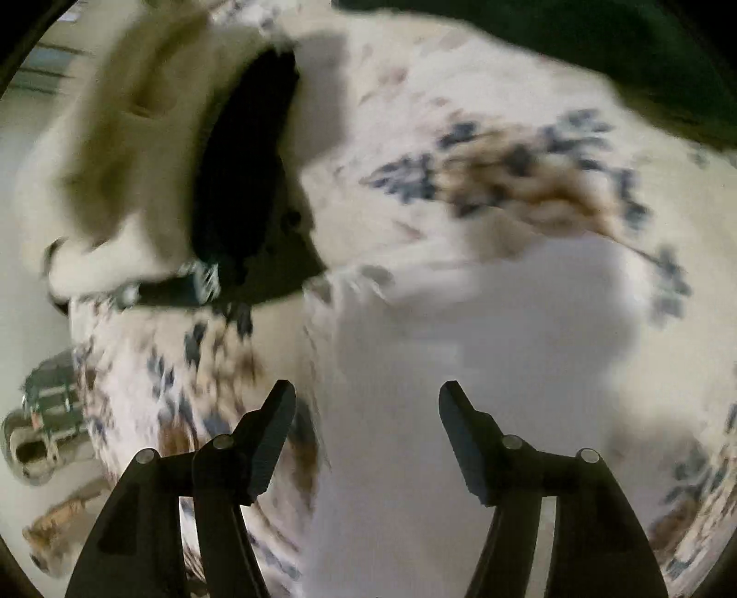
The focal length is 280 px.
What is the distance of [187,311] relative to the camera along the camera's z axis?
0.276 m

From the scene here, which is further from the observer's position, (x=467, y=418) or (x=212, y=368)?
(x=212, y=368)

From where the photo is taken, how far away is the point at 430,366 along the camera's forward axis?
0.176 meters

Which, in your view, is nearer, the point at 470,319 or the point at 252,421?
the point at 252,421

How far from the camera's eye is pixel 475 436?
7.6cm

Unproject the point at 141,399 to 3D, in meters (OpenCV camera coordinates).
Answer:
(-0.340, 0.139, 0.308)

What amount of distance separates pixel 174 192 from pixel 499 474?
216 millimetres

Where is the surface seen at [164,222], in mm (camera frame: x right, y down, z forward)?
(-128, -53, 139)

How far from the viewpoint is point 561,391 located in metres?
0.139

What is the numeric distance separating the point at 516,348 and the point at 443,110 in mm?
183

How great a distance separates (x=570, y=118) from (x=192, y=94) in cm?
28.4

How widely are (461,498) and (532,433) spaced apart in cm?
7.4

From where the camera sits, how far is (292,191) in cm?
22.5

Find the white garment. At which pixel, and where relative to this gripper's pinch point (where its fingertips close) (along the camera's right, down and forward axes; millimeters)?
[484,368], offset (72, 2, 33)

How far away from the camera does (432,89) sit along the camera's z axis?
6.95 inches

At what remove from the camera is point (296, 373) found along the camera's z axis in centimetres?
21.4

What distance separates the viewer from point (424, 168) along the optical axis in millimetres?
188

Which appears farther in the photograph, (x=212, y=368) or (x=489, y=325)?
(x=212, y=368)
